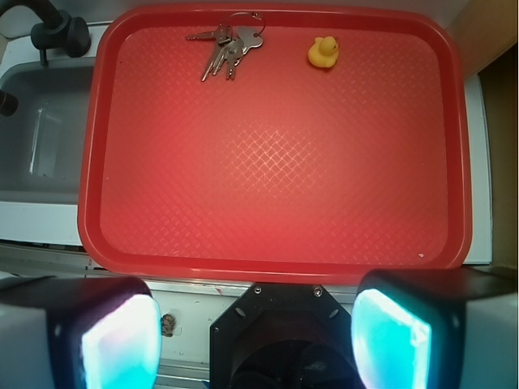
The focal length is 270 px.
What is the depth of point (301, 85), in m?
0.296
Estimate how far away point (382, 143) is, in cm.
28.6
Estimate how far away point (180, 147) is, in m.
0.296
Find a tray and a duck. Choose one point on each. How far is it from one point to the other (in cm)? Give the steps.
Tray: pixel (293, 172), depth: about 28.8 cm
Duck: pixel (323, 53), depth: about 28.0 cm
Gap across the image: about 13.2 cm
Depth gap = 28.8 - 28.0 = 0.8 cm
Distance = sqrt(gap across the image^2 + depth gap^2) = sqrt(13.2^2 + 0.8^2) = 13.2 cm
